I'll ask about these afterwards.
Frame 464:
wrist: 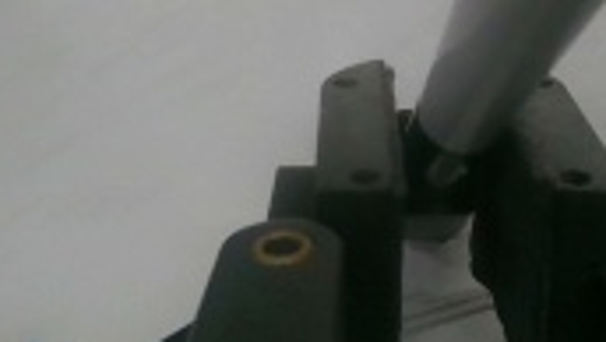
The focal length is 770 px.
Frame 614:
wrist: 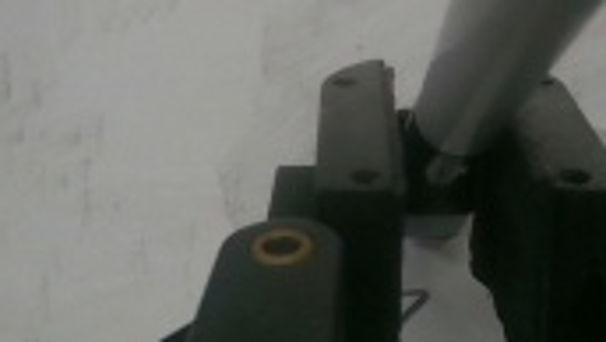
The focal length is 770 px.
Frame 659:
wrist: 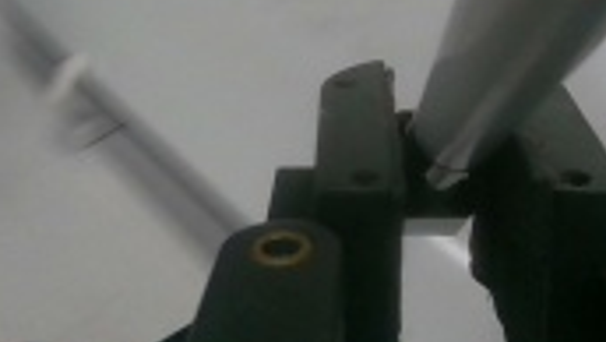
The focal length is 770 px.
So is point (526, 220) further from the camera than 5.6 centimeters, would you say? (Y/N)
Y

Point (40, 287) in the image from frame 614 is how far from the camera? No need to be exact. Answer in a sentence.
Measured from the camera, point (40, 287) in the image from frame 614 is 18 centimeters away.

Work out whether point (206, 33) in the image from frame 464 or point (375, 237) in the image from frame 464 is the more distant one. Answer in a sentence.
For point (206, 33) in the image from frame 464 versus point (375, 237) in the image from frame 464, the deeper object is point (206, 33) in the image from frame 464.

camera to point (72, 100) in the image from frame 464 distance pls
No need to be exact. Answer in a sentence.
Point (72, 100) in the image from frame 464 appears at a camera distance of 18 centimeters.

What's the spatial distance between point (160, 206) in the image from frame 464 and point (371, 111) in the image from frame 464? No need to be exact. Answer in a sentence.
The distance of point (160, 206) in the image from frame 464 from point (371, 111) in the image from frame 464 is about 8 centimeters.

